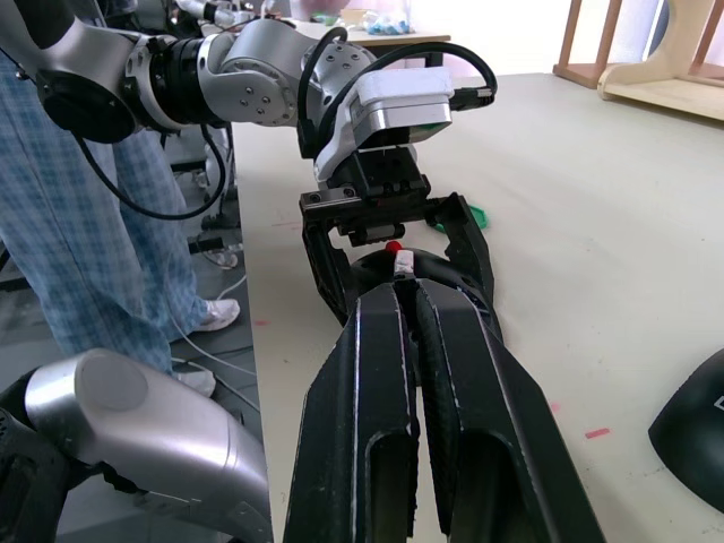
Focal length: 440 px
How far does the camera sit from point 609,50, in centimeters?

79 centimeters

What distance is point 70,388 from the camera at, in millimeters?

334 millimeters

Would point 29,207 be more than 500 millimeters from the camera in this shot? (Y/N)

Y

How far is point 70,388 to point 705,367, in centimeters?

40 centimeters

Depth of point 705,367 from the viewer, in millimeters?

193 millimeters

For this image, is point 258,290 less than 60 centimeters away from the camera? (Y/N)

Y

